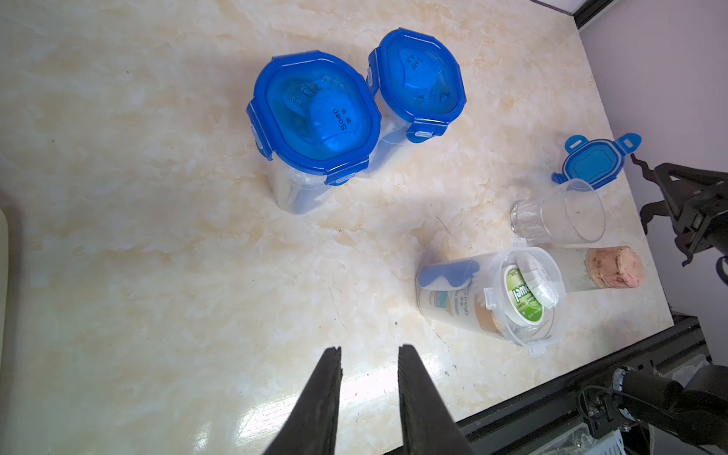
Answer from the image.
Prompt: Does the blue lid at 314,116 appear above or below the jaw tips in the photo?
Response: In the photo, the blue lid at 314,116 is above the jaw tips.

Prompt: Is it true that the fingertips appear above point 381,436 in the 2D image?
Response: Yes.

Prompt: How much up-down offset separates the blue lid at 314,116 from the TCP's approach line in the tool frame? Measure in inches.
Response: You need 2.7 inches up.

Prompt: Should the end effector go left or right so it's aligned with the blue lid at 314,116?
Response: I'm going with left.

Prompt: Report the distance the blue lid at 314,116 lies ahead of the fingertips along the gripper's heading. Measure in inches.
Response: Around 4.5 inches forward.

